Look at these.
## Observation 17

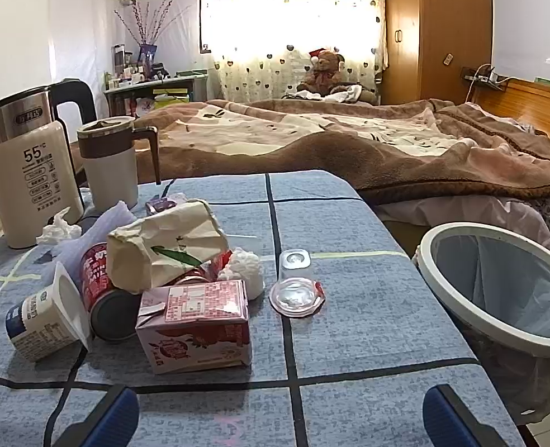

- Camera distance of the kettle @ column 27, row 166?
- Approx. 14.7 inches
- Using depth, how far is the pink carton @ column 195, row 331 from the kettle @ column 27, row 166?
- Approx. 14.5 inches
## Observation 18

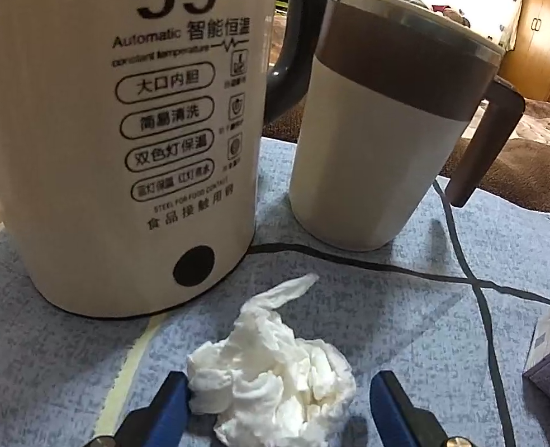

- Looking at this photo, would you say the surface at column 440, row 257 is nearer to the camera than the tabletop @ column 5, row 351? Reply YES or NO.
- NO
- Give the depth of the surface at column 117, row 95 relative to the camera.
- Approx. 3.4 inches
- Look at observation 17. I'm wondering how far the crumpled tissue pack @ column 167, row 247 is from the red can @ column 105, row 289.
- Approx. 2.2 inches
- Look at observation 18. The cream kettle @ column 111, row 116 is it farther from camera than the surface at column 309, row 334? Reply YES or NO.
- NO
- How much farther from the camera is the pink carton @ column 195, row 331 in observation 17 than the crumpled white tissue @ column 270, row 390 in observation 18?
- 4.2 inches
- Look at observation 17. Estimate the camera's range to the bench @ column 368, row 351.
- Approx. 9.0 inches
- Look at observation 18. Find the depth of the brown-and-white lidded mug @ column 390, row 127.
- Approx. 5.4 inches
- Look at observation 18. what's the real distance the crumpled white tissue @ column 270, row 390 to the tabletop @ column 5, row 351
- Approx. 4.8 inches
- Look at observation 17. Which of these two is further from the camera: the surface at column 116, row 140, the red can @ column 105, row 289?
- The surface at column 116, row 140
